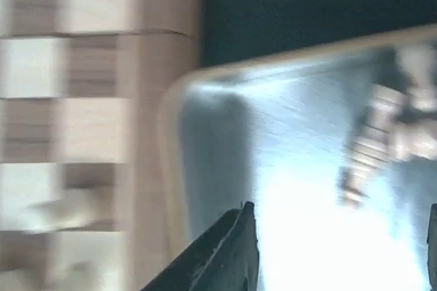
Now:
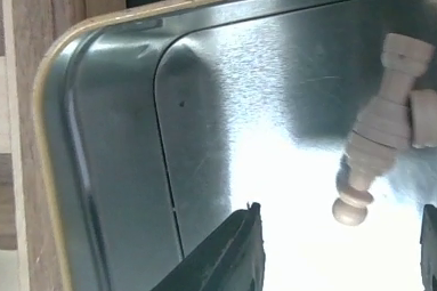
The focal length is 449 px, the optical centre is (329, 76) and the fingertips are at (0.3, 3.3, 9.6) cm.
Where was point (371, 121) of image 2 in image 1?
[363, 141]
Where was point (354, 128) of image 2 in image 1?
[351, 147]
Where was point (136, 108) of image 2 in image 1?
[211, 134]
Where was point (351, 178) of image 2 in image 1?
[349, 181]
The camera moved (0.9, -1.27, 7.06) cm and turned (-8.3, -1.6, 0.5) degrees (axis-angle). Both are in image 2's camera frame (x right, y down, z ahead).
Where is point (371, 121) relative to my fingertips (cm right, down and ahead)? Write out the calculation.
In image 1: (363, 141)
Lens distortion: small
With the camera's turn undone = (363, 141) rotated by (8.3, 1.6, -0.5) degrees = (376, 75)
Disparity in y = 75 − 121 = -46 px
Pixels from centre = 75 − 76 = -1 px
Depth = (focal length × move down − pixels from centre × move ahead) ÷ disparity = (449 × (-1.27) − (-1) × 7.06) ÷ (-46) = (-570.23 − (-7.06)) ÷ (-46) = -563.17 ÷ (-46) = 12.2 cm
Right of the camera = (x − centre x) × depth ÷ focal length = (371 − 329) × 12.2 ÷ 449 = 1.1 cm
Down from the camera = (y − centre y) × depth ÷ focal length = (121 − 76) × 12.2 ÷ 449 = 1.2 cm
From the fingertips = (right, down, depth) − fingertips = (1.1, 1.2, 12.2) − (0.3, 3.3, 9.6) = (0.8, -2.1, 2.6) cm
Is that point where the fingertips would close? no
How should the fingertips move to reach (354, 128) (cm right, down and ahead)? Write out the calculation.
In image 1: (351, 147)
Lens distortion: small
With the camera's turn undone = (351, 147) rotated by (8.3, 1.6, -0.5) degrees = (364, 81)
Disparity in y = 81 − 128 = -47 px
Pixels from centre = 81 − 76 = 5 px
Depth = (focal length × move down − pixels from centre × move ahead) ÷ disparity = (449 × (-1.27) − 5 × 7.06) ÷ (-47) = (-570.23 − 35.3) ÷ (-47) = -605.53 ÷ (-47) = 12.9 cm
Right of the camera = (x − centre x) × depth ÷ focal length = (354 − 329) × 12.9 ÷ 449 = 0.7 cm
Down from the camera = (y − centre y) × depth ÷ focal length = (128 − 76) × 12.9 ÷ 449 = 1.5 cm
From the fingertips = (right, down, depth) − fingertips = (0.7, 1.5, 12.9) − (0.3, 3.3, 9.6) = (0.4, -1.8, 3.3) cm
Is that point where the fingertips would close? no
